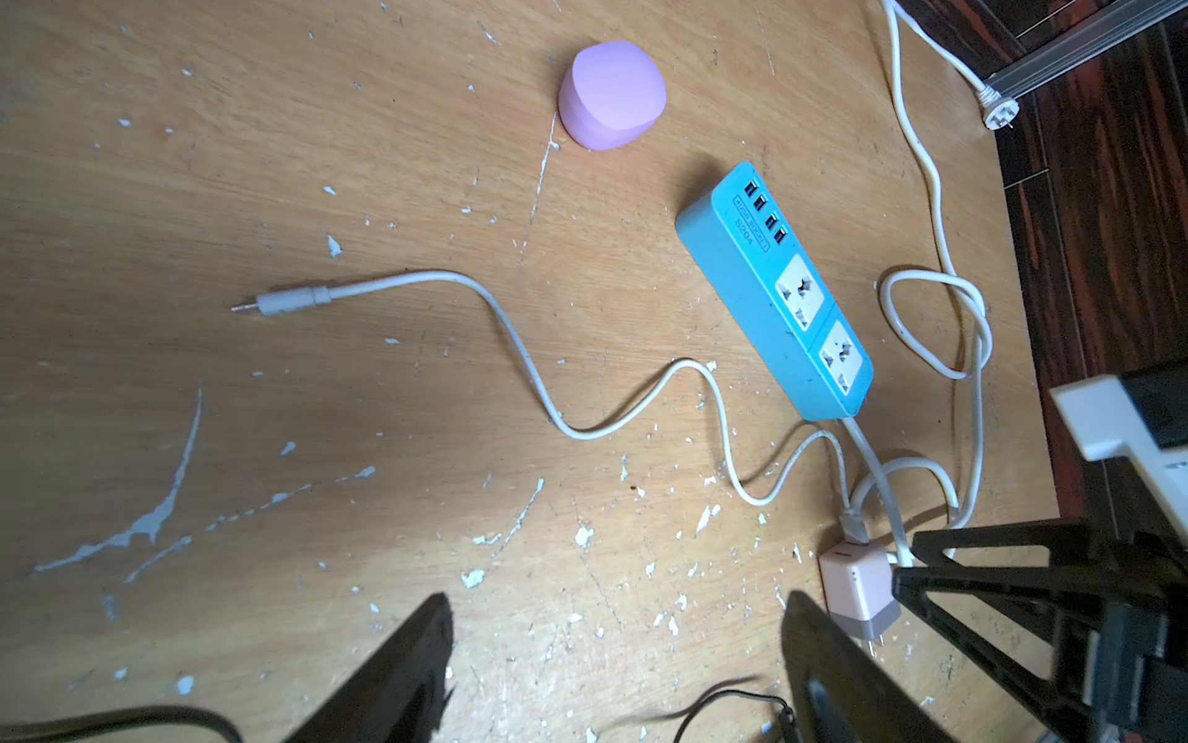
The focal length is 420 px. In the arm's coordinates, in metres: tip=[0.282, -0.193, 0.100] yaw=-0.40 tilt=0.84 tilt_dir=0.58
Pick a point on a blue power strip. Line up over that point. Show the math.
Blue power strip: at (776, 288)
Going straight down, the gripper lands at: (492, 547)
Gap right in the picture ≈ 0.148 m
Gap up in the picture ≈ 0.123 m
Picture right, in the arm's axes = (cos(yaw), sin(yaw)) = (cos(-0.40), sin(-0.40)) = (0.921, -0.389)
Picture up, in the arm's axes = (-sin(yaw), cos(yaw)) = (0.389, 0.921)
Move = gap right * picture right + gap up * picture up = 0.148 * (0.921, -0.389) + 0.123 * (0.389, 0.921) = (0.184, 0.056) m
Target = tip + move = (0.282, -0.193) + (0.184, 0.056) = (0.466, -0.137) m
Distance to move = sqrt(0.184^2 + 0.056^2) = 0.192 m
Lined up before moving (within 0.02 m)? 0.192 >= 0.02, so no
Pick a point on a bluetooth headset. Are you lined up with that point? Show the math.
Bluetooth headset: at (608, 98)
Going straight down, the gripper lands at: (492, 547)
Gap right in the picture ≈ 0.039 m
Gap up in the picture ≈ 0.196 m
Picture right, in the arm's axes = (cos(yaw), sin(yaw)) = (cos(-0.40), sin(-0.40)) = (0.921, -0.389)
Picture up, in the arm's axes = (-sin(yaw), cos(yaw)) = (0.389, 0.921)
Move = gap right * picture right + gap up * picture up = 0.039 * (0.921, -0.389) + 0.196 * (0.389, 0.921) = (0.112, 0.165) m
Target = tip + move = (0.282, -0.193) + (0.112, 0.165) = (0.394, -0.028) m
Distance to move = sqrt(0.112^2 + 0.165^2) = 0.199 m
Lined up (within 0.02 m)? 0.199 >= 0.02, so no
